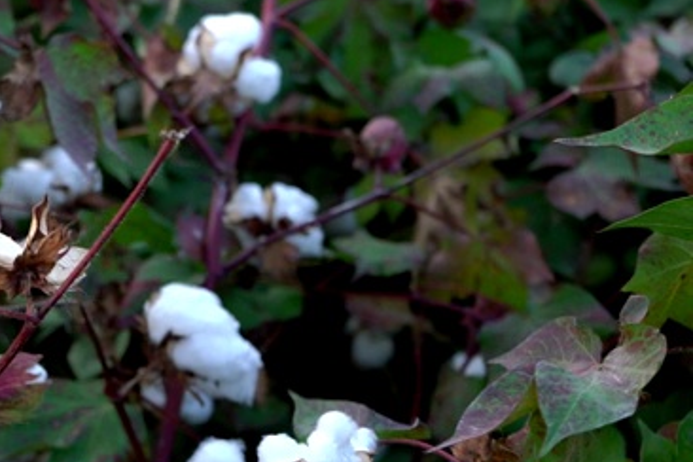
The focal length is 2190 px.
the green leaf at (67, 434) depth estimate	1.41 meters
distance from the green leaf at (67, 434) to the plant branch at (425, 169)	0.35 meters
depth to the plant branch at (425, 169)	1.57 meters
